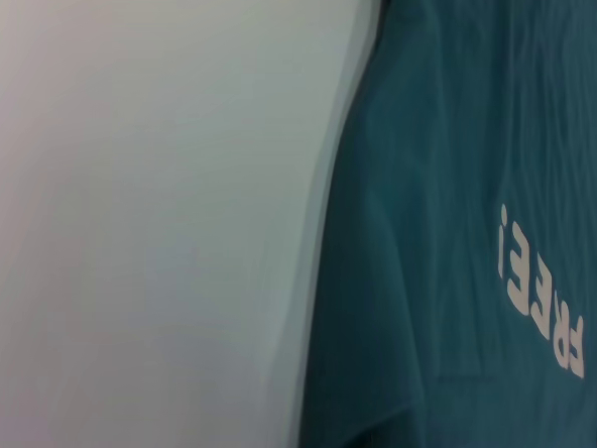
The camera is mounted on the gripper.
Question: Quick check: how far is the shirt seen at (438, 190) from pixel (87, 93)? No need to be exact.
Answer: Approximately 18 cm.

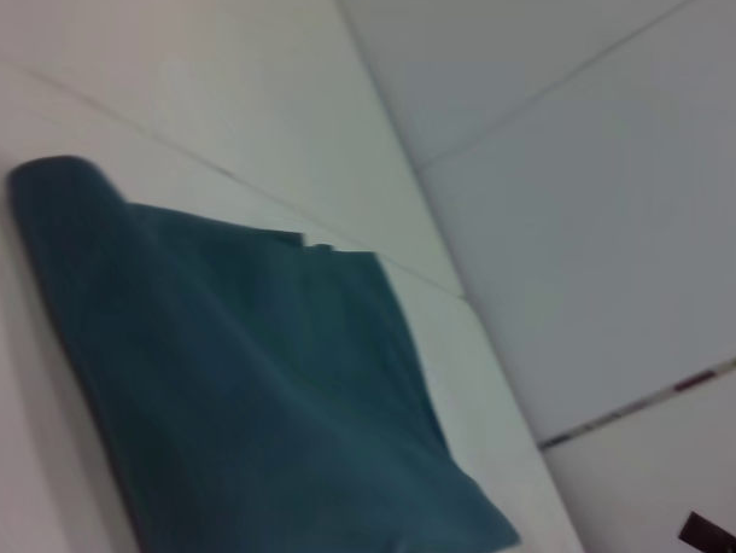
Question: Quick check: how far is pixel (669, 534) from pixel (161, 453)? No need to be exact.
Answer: Approximately 64 cm.

